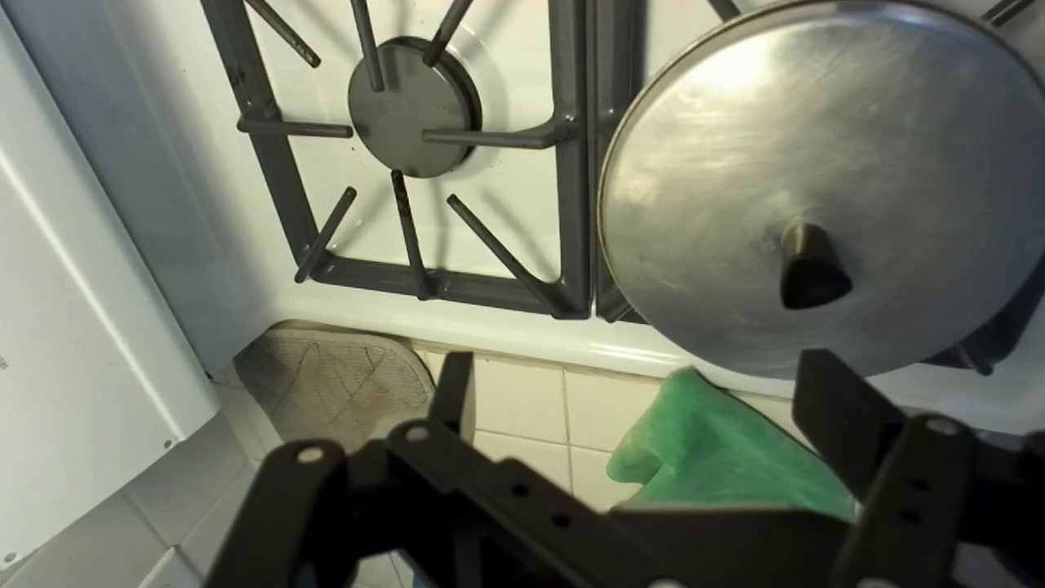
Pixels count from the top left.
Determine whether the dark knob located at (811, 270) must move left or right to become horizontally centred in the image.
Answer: left
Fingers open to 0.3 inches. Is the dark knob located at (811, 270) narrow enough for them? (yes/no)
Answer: no
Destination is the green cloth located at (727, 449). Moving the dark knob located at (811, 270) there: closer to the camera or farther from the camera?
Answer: farther
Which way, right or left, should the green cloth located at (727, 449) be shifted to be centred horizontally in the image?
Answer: left
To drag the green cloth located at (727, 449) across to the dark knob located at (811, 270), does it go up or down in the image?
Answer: up
